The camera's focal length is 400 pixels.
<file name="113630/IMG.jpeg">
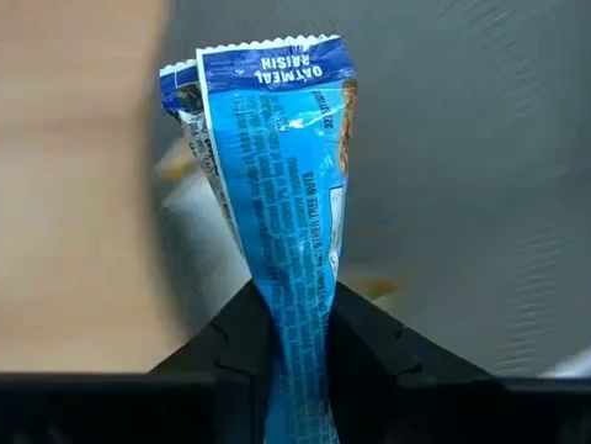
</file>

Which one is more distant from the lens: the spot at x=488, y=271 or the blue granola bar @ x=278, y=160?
spot at x=488, y=271
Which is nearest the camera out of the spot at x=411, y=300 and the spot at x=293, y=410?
spot at x=293, y=410
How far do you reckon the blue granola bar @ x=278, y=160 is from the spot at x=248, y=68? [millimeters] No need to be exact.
20
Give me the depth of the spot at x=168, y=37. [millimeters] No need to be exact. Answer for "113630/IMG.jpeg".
138
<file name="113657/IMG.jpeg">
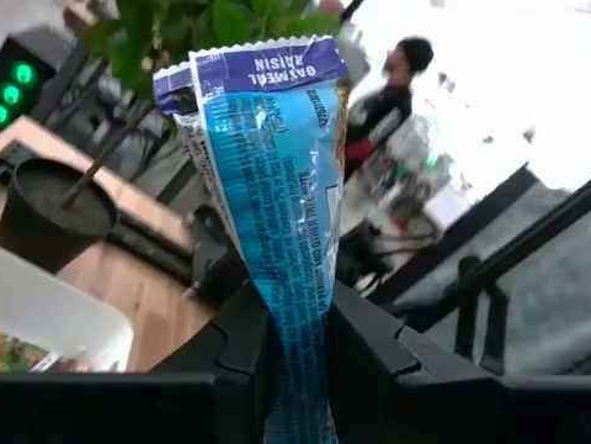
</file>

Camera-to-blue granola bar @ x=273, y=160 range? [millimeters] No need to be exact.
78
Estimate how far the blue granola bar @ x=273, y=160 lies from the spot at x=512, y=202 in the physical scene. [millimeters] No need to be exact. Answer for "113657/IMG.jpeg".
2966
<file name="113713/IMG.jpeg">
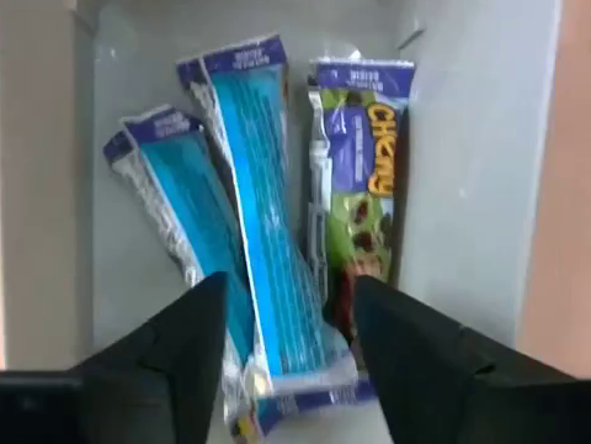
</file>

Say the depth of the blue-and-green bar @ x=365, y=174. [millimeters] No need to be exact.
138
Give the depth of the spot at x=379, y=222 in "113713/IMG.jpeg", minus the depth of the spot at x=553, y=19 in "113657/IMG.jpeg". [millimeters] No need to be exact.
-3350
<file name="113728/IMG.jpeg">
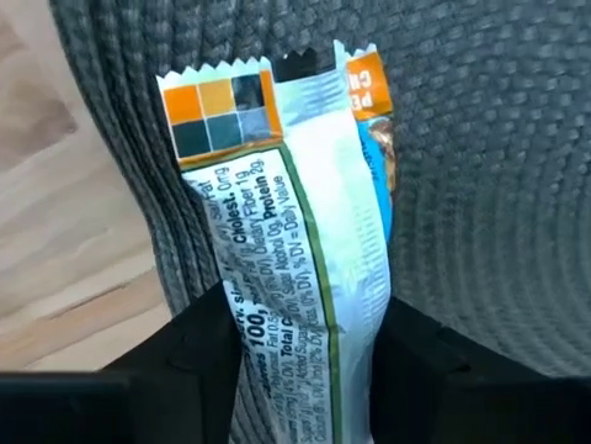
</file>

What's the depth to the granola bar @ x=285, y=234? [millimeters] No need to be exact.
66
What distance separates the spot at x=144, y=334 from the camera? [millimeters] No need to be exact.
126
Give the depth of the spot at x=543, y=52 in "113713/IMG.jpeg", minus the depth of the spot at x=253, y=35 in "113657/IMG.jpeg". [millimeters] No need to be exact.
-217
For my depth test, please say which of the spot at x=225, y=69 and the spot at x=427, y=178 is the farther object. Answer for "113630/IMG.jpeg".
spot at x=427, y=178
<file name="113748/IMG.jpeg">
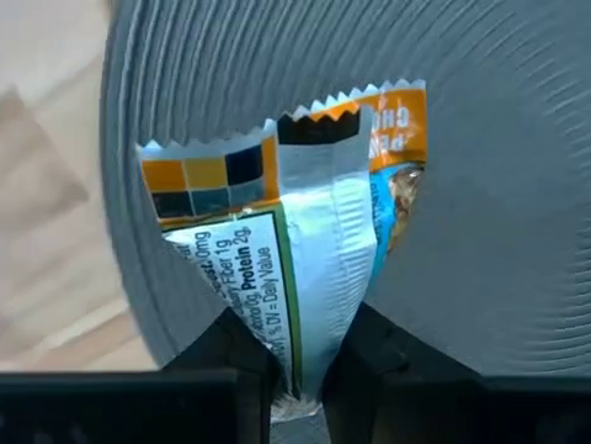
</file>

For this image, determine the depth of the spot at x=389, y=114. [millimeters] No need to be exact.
73
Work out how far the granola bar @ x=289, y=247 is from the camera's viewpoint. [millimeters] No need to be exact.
68
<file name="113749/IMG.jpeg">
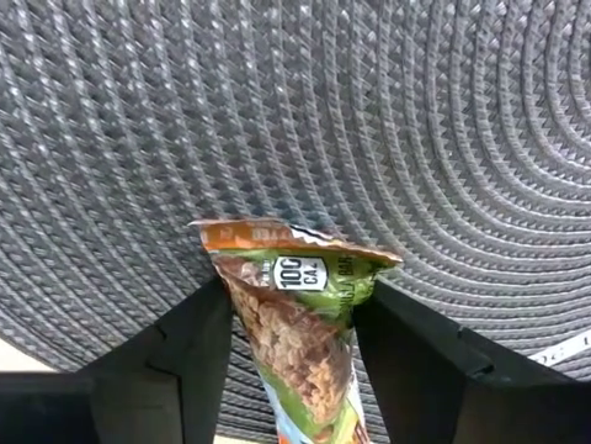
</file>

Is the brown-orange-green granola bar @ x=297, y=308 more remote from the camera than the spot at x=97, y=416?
yep
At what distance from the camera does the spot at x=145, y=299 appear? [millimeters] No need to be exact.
104
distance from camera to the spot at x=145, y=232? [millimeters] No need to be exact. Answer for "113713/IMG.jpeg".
161
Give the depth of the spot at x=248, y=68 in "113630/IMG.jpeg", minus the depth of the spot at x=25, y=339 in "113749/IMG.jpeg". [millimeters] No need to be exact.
-23
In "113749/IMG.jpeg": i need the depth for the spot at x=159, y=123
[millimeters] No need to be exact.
83
